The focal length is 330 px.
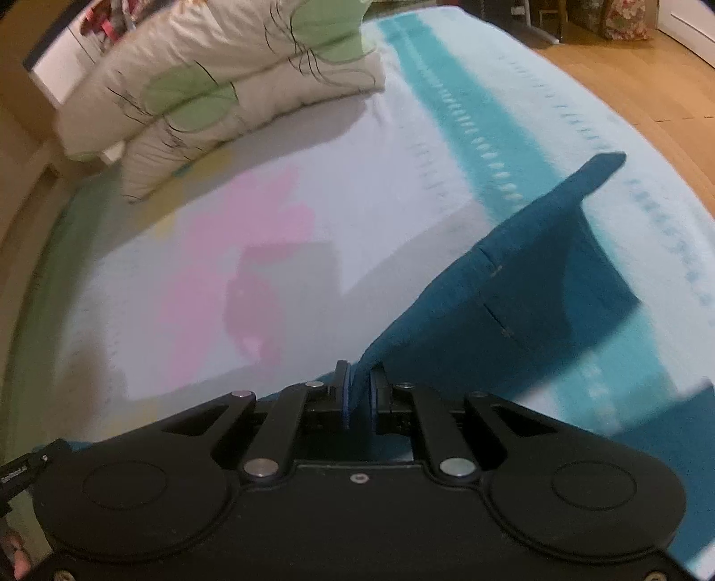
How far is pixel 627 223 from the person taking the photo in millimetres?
268

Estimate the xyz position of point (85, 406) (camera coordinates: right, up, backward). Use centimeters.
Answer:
(-47.2, -17.9, -40.1)

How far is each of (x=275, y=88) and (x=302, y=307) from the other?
375 mm

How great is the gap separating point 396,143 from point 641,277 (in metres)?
0.340

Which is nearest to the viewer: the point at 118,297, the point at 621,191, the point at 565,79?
the point at 621,191

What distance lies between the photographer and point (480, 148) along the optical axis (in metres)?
0.366

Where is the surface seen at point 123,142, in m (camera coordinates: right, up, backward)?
(-0.491, 0.324, -0.497)

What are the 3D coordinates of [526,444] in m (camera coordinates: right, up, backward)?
(0.036, -0.031, -0.062)

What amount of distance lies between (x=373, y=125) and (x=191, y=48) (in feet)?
1.048

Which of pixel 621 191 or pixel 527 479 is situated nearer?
pixel 527 479

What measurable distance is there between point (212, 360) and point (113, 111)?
48.4cm

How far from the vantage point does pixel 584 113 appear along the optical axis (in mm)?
347

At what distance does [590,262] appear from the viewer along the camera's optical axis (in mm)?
260

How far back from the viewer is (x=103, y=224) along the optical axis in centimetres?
63.9

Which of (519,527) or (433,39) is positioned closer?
(519,527)

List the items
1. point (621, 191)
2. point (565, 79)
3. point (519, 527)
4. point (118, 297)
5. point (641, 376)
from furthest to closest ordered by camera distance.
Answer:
point (118, 297)
point (565, 79)
point (621, 191)
point (641, 376)
point (519, 527)

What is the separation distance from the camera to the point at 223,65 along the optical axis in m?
0.392

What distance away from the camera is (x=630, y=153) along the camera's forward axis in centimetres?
29.9

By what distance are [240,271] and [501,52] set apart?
1.983 ft

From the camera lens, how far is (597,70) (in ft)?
2.839

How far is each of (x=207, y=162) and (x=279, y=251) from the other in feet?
1.091

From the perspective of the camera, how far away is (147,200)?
58.3 centimetres

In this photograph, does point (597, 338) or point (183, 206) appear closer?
point (597, 338)
